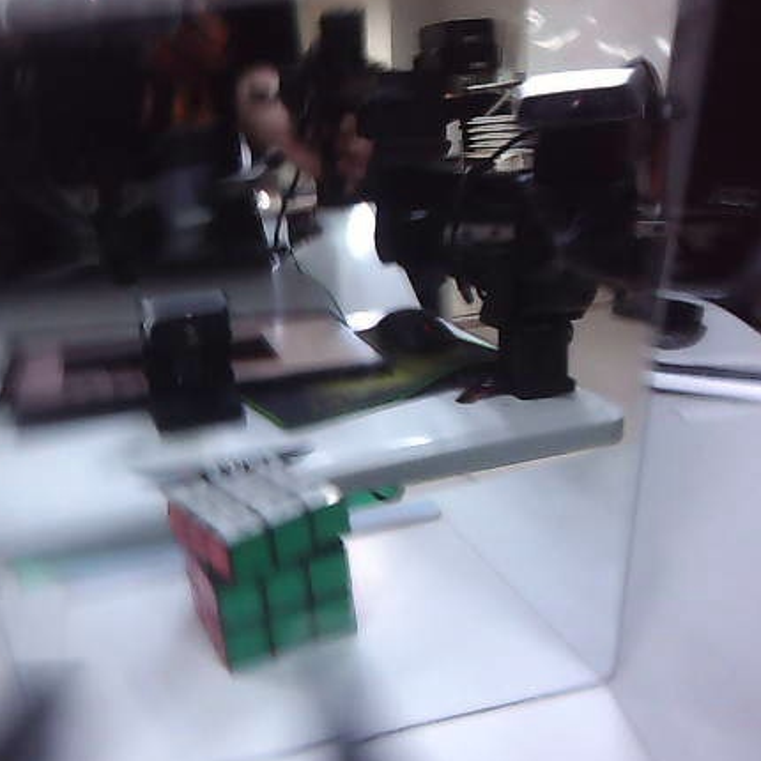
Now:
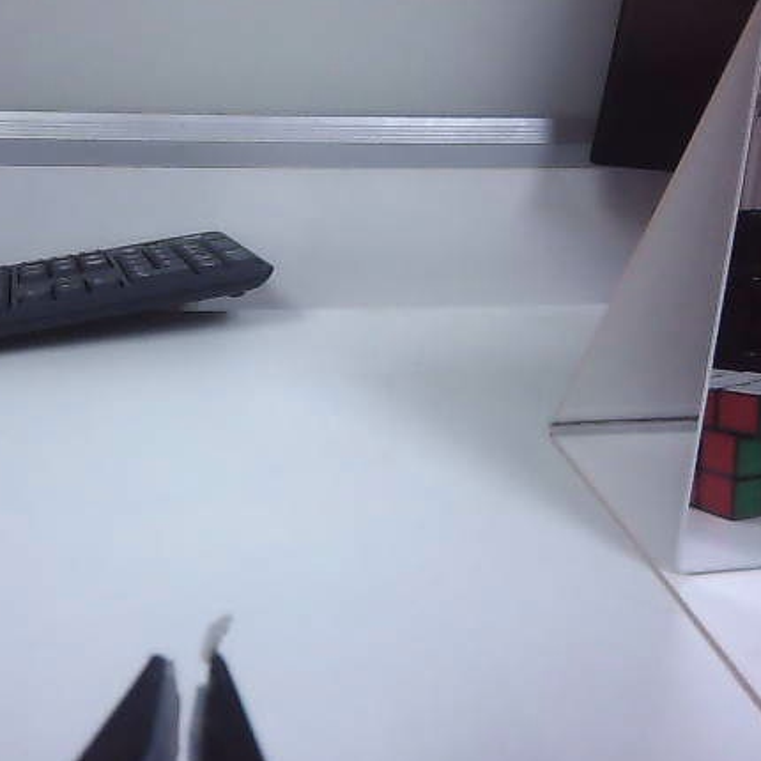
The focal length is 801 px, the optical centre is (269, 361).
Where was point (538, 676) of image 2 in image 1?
out of view
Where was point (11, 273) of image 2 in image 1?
out of view
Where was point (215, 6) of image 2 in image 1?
out of view
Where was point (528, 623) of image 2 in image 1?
out of view
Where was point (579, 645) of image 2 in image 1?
out of view
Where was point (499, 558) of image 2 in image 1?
out of view
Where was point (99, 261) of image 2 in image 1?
out of view
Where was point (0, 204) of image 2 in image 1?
out of view
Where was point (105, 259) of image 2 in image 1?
out of view
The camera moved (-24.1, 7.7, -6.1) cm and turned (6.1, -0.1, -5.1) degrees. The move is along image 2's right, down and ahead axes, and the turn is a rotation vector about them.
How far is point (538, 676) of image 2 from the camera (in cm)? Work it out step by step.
Same point in image 1: out of view, so can't triangulate
Depth ≈ 25.4 cm
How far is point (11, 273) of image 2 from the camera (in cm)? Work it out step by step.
Same point in image 1: out of view, so can't triangulate
Depth ≈ 52.5 cm
